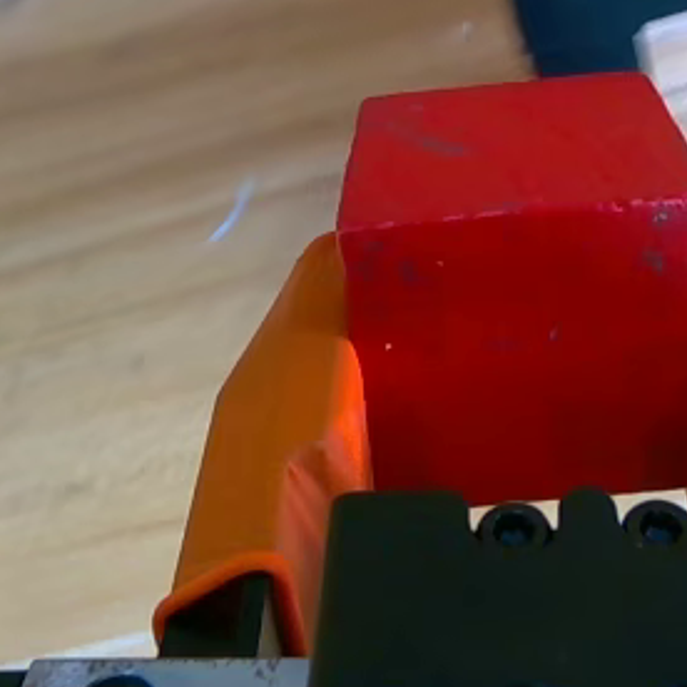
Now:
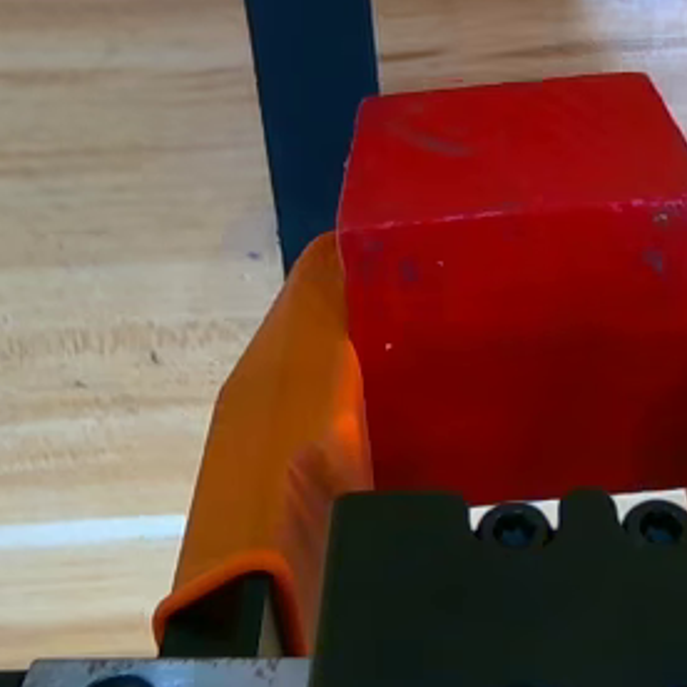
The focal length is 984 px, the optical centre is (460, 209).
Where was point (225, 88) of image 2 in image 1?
hidden
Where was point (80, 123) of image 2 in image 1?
hidden
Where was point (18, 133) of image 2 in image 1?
hidden
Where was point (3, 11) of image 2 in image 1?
[323, 126]
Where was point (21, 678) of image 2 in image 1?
on the gripper
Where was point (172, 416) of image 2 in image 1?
hidden
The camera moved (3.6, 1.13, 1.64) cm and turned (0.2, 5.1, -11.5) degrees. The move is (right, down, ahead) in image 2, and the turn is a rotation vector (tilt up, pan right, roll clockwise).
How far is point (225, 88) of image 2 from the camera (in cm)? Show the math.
Match in image 1: hidden, so can't triangulate
Depth ≈ 16.1 cm
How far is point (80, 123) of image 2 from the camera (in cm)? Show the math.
Match in image 1: hidden, so can't triangulate
Depth ≈ 16.3 cm
